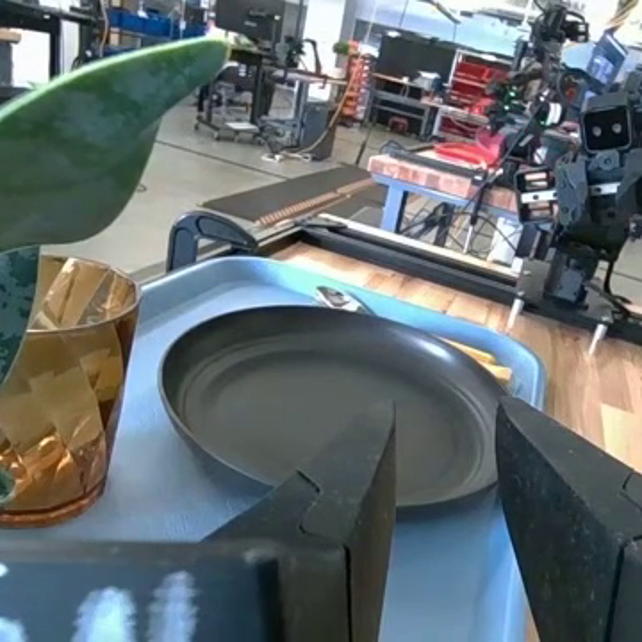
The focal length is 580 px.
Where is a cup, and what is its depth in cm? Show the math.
Location: (45, 428)
Opposite edges: (4, 526), (117, 272)
Span in the image = sqrt((117 - 4)^2 + (526 - 272)^2) = 278 px
Physical span ≈ 13.1 cm
Distance = focal length * physical span / span in the image = 580 * 13.1 / 278 = 27.3 cm
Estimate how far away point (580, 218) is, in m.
0.572
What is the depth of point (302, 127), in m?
5.579
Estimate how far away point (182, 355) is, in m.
0.398
